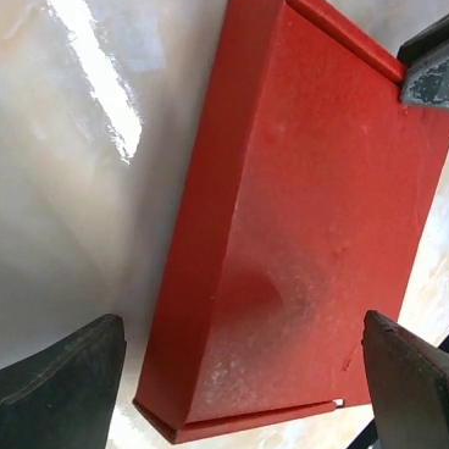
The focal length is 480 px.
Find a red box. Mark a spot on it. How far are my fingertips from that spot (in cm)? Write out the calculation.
Where the fingertips would meet: at (241, 325), depth: about 14.9 cm
Red box: at (314, 172), depth: about 14.3 cm
Forward = object depth - fingertip depth = 14.3 - 14.9 = -0.6 cm
Right of the fingertips: about 2.2 cm
Down from the fingertips: about -4.7 cm
Distance = sqrt(forward^2 + right^2 + down^2) = sqrt((-0.6)^2 + 2.2^2 + (-4.7)^2) = 5.2 cm
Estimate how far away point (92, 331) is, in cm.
12.6
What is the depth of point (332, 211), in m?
0.152
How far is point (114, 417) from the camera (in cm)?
16.5
